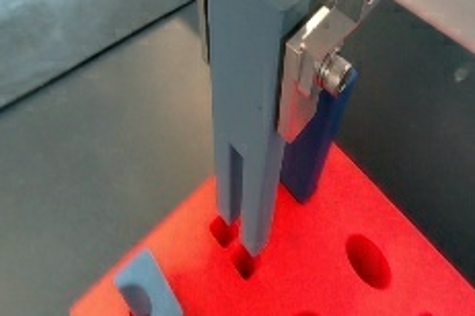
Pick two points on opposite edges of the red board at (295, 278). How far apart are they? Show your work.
Real size ≈ 26.8 cm
Endpoints: (103, 278), (461, 278)
Size in the image = 461 − 103 = 358 px
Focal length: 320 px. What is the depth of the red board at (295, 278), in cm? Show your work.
Depth = focal length × real size / size in the image = 320 × 26.8 / 358 = 24.0 cm
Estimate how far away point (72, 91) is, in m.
0.372
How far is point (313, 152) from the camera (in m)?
0.224
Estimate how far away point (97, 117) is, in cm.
35.7
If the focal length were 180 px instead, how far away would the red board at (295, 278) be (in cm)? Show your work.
Depth = focal length × real size / size in the image = 180 × 26.8 / 358 = 13.5 cm
